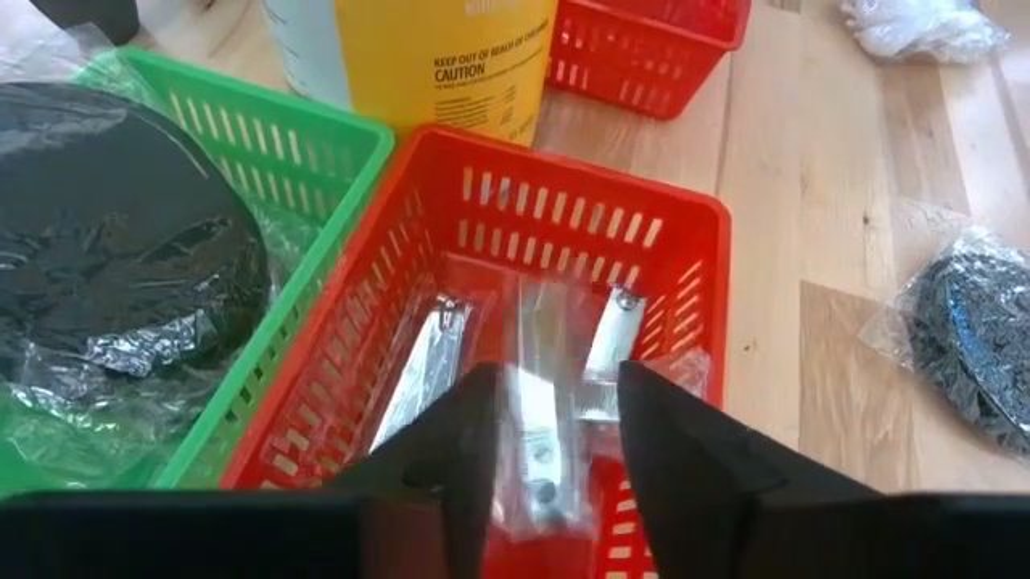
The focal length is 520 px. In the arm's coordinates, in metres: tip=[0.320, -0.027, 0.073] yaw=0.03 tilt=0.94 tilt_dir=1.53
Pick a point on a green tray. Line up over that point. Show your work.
Green tray: pixel (301, 153)
Where the gripper would land: (527, 487)
Offset right in the image ≈ -0.090 m
Offset up in the image ≈ 0.111 m
Image right, in the arm's axes = (cos(yaw), sin(yaw)) = (cos(0.03), sin(0.03)) = (1.000, 0.030)
Image up, in the arm's axes = (-sin(yaw), cos(yaw)) = (-0.030, 1.000)
Move = offset right * image right + offset up * image up = -0.090 * (1.000, 0.030) + 0.111 * (-0.030, 1.000) = (-0.093, 0.108) m
Target = tip + move = (0.320, -0.027) + (-0.093, 0.108) = (0.227, 0.081) m
Length of the move = sqrt((-0.093)^2 + 0.108^2) = 0.143 m
Lined up to begin with (within 0.02 m)? 0.143 >= 0.02, so no
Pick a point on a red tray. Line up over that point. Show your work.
Red tray: pixel (638, 49)
Where the gripper would land: (527, 487)
Offset right in the image ≈ 0.051 m
Offset up in the image ≈ 0.189 m
Image right, in the arm's axes = (cos(yaw), sin(yaw)) = (cos(0.03), sin(0.03)) = (1.000, 0.030)
Image up, in the arm's axes = (-sin(yaw), cos(yaw)) = (-0.030, 1.000)
Move = offset right * image right + offset up * image up = 0.051 * (1.000, 0.030) + 0.189 * (-0.030, 1.000) = (0.045, 0.191) m
Target = tip + move = (0.320, -0.027) + (0.045, 0.191) = (0.365, 0.164) m
Length of the move = sqrt(0.045^2 + 0.191^2) = 0.196 m
Lined up to begin with (within 0.02 m)? 0.196 >= 0.02, so no
